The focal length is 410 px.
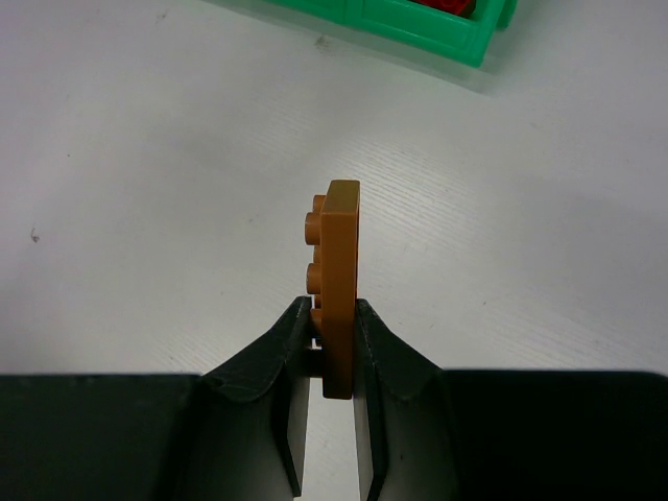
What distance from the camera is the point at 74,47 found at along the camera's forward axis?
1.532ft

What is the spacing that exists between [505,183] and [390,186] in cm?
8.7

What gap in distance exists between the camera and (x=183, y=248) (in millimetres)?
375

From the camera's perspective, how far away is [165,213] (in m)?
0.39

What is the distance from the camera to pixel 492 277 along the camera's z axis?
0.30m

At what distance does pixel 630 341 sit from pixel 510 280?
0.08 meters

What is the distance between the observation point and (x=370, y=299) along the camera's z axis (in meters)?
0.32

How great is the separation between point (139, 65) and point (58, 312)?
0.881 ft

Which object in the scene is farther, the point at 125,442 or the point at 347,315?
the point at 347,315

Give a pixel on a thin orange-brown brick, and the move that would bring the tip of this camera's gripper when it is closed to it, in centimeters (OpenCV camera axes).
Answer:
[339, 282], offset (0.2, -1.2, -3.6)

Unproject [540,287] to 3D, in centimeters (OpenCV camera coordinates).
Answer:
(14.8, 2.7, 28.9)

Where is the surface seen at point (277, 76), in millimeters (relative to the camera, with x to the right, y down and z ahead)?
(-50, -161, 383)

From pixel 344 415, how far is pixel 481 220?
7.05 inches

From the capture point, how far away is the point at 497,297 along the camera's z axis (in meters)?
0.29

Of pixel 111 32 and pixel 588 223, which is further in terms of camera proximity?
pixel 111 32

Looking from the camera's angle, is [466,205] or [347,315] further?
[466,205]

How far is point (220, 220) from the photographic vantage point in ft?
1.21

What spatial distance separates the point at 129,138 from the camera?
1.371 feet
